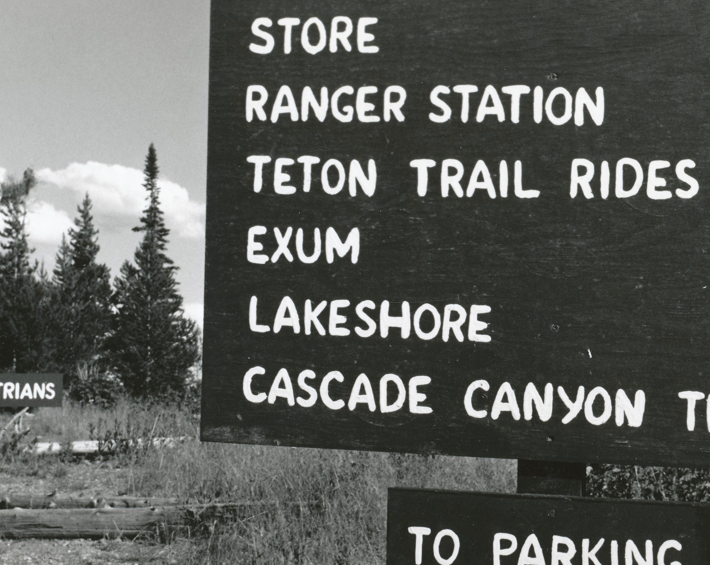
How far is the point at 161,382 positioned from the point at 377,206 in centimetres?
4295

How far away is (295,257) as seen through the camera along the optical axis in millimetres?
1743

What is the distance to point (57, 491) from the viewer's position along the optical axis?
845 cm

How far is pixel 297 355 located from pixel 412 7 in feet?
2.46

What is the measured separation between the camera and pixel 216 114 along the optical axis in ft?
5.87

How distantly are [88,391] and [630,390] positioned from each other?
4069cm

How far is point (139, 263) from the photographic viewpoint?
48999 millimetres

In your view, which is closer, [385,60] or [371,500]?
[385,60]

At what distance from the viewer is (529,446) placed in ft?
5.36

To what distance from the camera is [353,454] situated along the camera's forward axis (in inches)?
277

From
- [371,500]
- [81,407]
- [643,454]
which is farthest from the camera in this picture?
[81,407]

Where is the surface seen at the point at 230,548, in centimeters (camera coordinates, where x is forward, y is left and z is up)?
(569, 81, -176)

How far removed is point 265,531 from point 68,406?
11294 mm

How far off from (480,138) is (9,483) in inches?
339

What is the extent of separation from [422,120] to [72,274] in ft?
157

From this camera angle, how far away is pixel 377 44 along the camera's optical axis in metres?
1.73

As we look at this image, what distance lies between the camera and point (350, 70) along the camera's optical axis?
1.74 metres

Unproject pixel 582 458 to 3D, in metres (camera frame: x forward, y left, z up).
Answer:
(1.62, -0.44, -0.34)

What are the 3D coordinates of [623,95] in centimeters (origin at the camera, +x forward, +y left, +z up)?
(162, -53, 37)

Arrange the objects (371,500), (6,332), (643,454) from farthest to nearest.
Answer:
1. (6,332)
2. (371,500)
3. (643,454)

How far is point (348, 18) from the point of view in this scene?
1.74 m

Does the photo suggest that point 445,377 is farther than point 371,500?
No

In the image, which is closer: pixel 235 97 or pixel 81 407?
pixel 235 97
